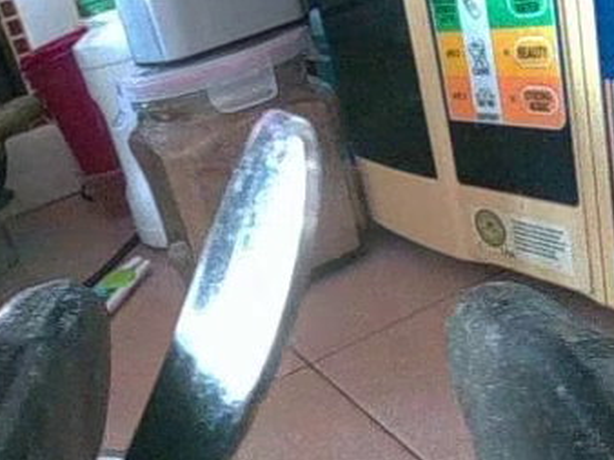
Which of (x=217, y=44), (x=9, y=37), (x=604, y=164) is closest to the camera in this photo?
(x=604, y=164)

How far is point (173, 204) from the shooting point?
1.388 ft

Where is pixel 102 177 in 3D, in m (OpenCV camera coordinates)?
(-0.188, -0.049, 0.650)

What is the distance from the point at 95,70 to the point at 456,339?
481mm

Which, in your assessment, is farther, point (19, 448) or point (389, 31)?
point (389, 31)

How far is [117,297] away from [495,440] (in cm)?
42.8

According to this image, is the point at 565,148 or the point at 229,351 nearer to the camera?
the point at 229,351

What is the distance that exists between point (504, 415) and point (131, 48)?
41.5cm

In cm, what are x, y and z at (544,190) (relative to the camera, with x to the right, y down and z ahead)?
(9.8, -1.7, 31.1)

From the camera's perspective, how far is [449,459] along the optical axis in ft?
0.917

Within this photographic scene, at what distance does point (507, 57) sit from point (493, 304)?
8.92 inches

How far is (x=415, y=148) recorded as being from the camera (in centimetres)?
37.8

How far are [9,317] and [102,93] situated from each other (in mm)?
476

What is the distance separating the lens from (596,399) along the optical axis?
70 millimetres

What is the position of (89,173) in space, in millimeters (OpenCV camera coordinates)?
(-203, -53, 659)

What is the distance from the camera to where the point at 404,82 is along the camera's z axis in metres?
0.367

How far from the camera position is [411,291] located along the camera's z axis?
0.404 m

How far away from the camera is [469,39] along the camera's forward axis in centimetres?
31.5

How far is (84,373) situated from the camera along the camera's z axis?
0.281ft

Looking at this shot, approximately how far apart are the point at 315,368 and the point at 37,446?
30.2cm

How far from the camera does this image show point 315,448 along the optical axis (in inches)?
12.00

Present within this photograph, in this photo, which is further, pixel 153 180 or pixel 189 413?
pixel 153 180

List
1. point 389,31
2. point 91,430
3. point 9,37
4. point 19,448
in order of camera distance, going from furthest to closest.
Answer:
point 9,37, point 389,31, point 91,430, point 19,448
